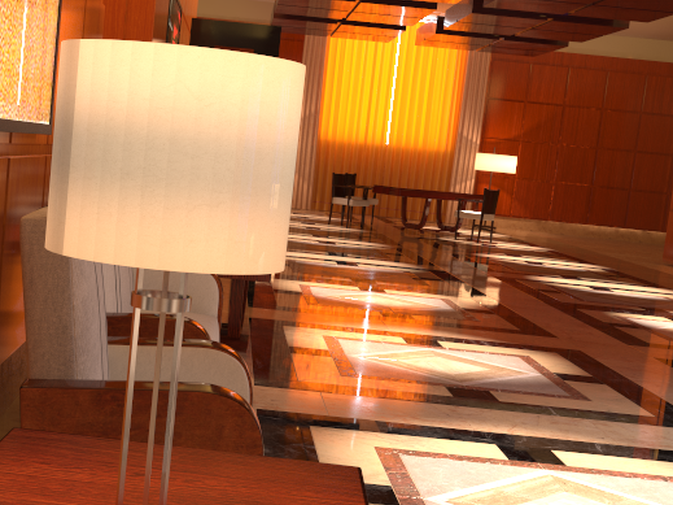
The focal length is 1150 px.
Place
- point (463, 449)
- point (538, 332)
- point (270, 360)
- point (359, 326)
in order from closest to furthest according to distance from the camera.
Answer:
1. point (463, 449)
2. point (270, 360)
3. point (359, 326)
4. point (538, 332)

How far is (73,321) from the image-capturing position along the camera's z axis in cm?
264

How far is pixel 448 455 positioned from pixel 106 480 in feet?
9.39

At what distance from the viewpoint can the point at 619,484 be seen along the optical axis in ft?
15.1

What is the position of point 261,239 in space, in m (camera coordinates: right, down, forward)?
(-0.10, -0.02, 1.49)

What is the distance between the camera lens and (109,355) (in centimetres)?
315

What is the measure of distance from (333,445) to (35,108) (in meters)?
1.78

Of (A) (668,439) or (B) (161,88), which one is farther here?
(A) (668,439)

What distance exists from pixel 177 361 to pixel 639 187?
79.9 ft

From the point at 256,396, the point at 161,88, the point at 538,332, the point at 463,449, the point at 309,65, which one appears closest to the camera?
the point at 161,88

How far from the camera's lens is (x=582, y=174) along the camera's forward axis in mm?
24867

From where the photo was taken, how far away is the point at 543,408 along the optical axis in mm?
5948

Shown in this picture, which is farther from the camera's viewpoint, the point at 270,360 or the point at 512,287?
the point at 512,287

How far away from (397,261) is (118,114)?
40.7ft

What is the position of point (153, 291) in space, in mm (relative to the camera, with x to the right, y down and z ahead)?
(-262, 56, 1630)

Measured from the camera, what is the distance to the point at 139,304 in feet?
5.13

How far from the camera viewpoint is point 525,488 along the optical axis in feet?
14.3

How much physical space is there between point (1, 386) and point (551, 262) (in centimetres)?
1260

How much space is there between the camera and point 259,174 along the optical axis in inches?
58.0

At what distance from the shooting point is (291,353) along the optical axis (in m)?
6.67

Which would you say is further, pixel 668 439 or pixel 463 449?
pixel 668 439

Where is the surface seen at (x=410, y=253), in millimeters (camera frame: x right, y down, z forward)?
(949, 21, 15189)

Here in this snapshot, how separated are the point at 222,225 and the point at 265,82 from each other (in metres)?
0.19
